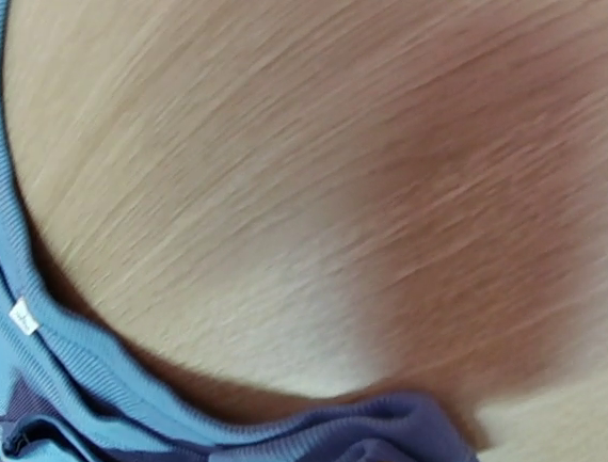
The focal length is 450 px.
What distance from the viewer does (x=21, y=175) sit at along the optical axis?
0.372 feet

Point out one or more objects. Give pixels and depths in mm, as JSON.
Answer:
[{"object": "bunched strap", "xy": [394, 437], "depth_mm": 95}]

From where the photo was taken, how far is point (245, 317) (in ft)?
0.336

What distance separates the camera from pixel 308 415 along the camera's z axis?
0.109 meters

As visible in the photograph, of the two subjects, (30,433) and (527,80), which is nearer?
(527,80)

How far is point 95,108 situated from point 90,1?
0.026 metres

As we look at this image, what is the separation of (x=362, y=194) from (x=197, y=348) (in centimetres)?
6.3

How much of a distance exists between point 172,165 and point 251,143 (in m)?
0.020

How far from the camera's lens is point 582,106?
6.0 cm

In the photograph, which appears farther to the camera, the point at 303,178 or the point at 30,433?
the point at 30,433

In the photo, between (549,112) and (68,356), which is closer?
(549,112)

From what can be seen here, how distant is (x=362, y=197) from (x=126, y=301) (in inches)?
2.93

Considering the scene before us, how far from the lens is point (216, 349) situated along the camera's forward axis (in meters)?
0.111

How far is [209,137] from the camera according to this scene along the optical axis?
8.6cm

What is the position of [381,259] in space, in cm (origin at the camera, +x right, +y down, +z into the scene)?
(1.5, 0.5, 8.4)

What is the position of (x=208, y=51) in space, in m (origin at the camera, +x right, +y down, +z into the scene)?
(-0.019, -0.034, 0.079)

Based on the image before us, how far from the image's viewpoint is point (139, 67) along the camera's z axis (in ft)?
0.278

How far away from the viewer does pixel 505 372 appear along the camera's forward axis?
8.5cm
